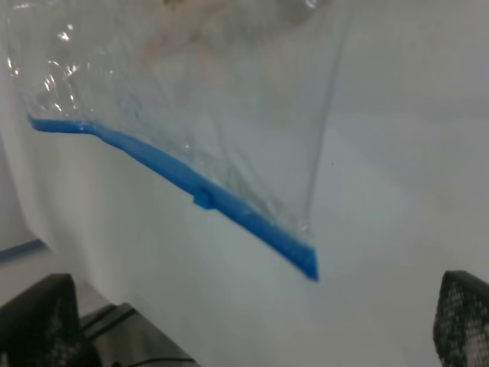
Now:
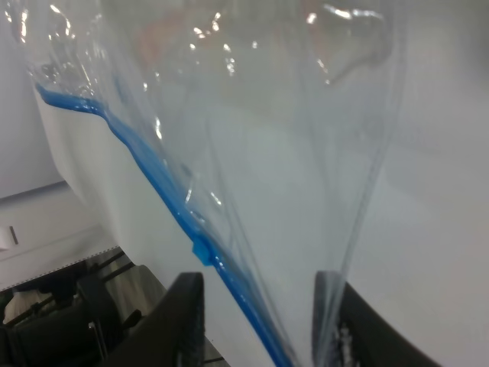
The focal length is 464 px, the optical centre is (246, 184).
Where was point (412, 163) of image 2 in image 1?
[364, 124]
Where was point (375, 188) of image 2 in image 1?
[337, 154]
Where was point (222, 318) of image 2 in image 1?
[205, 330]
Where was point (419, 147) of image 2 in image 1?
[368, 109]
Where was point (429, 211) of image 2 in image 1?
[381, 161]
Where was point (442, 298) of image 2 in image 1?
[398, 235]
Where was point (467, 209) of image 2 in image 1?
[408, 151]
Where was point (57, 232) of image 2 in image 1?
hidden
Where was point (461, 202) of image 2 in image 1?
[403, 147]
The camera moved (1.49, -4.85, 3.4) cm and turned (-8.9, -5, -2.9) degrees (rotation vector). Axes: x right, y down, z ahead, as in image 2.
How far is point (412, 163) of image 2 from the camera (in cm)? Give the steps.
Match in image 1: (364, 124)
Lens distortion: small
Corrected for the turn = (364, 124) rotated by (8.9, 5, 2.9) degrees = (418, 53)
Disparity in y = 53 - 163 = -110 px
Pixels from centre = 53 - 184 = -131 px
Depth = (focal length × move down - pixels from centre × move ahead) / disparity = (464 × (-4.85) - (-131) × 3.4) / (-110) = (-2250.4 - (-445.4)) / (-110) = -1805 / (-110) = 16.4 cm
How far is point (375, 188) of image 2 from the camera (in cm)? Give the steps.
Match in image 1: (337, 154)
Lens distortion: small
Corrected for the turn = (337, 154) rotated by (8.9, 5, 2.9) degrees = (386, 85)
Disparity in y = 85 - 188 = -103 px
Pixels from centre = 85 - 184 = -99 px
Depth = (focal length × move down - pixels from centre × move ahead) / disparity = (464 × (-4.85) - (-99) × 3.4) / (-103) = (-2250.4 - (-336.6)) / (-103) = -1913.8 / (-103) = 18.6 cm
